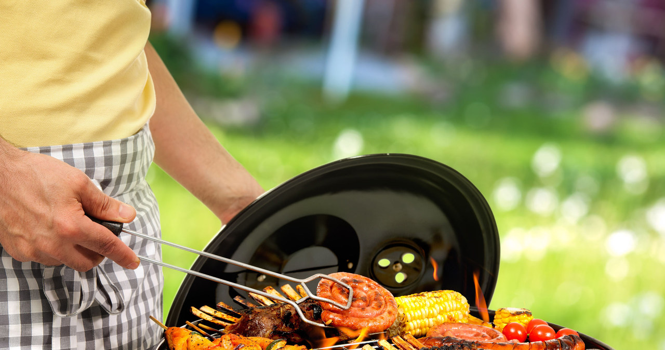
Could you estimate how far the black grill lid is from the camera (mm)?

roughly 1175 millimeters

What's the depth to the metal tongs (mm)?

roughly 972 millimeters

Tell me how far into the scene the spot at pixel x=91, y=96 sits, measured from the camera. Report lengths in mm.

roughly 1055 millimeters

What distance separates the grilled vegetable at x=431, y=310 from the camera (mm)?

roughly 1091 millimeters

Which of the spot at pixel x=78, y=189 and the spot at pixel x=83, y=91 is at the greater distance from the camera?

the spot at pixel x=83, y=91

